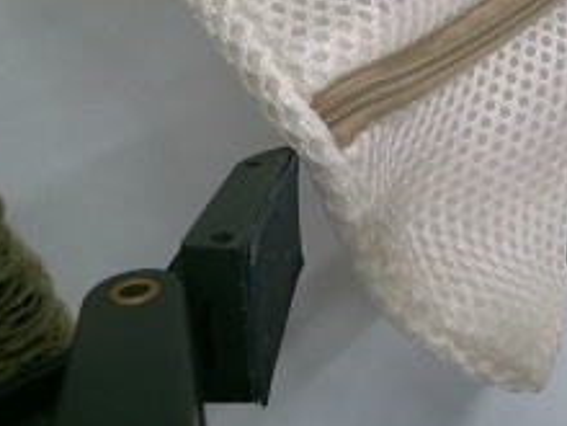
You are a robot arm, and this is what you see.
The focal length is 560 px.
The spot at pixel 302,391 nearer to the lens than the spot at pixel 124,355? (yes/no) no
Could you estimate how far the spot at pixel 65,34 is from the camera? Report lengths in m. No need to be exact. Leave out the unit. 0.18
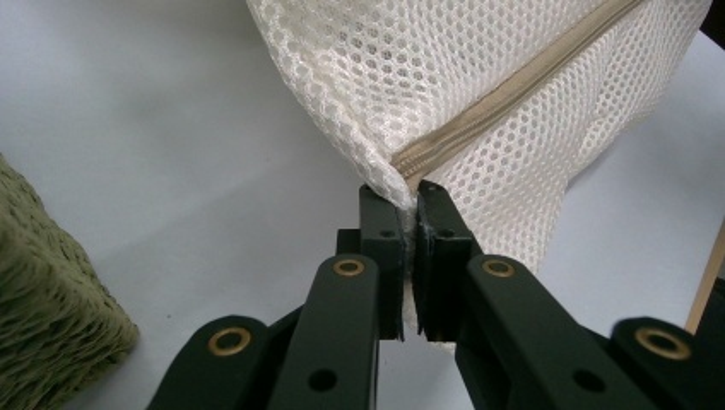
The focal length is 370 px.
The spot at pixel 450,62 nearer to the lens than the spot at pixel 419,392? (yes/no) yes
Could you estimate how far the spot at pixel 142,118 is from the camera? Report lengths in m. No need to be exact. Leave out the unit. 0.16
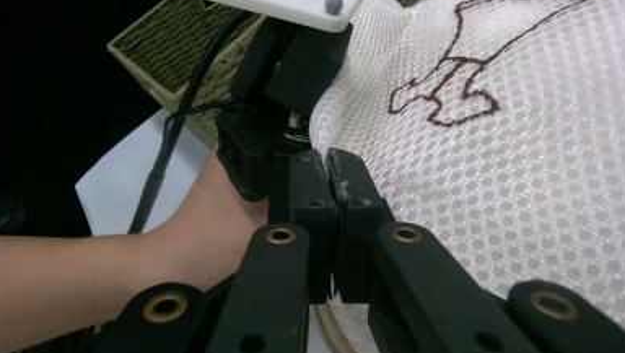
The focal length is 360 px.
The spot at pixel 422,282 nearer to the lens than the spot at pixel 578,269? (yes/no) yes
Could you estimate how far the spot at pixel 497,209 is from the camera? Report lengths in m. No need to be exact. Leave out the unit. 0.11
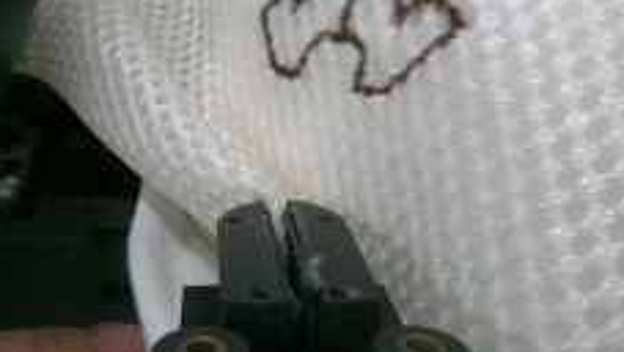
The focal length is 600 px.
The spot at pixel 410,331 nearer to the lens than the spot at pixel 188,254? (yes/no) yes
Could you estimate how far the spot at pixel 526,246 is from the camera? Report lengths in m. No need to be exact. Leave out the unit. 0.09
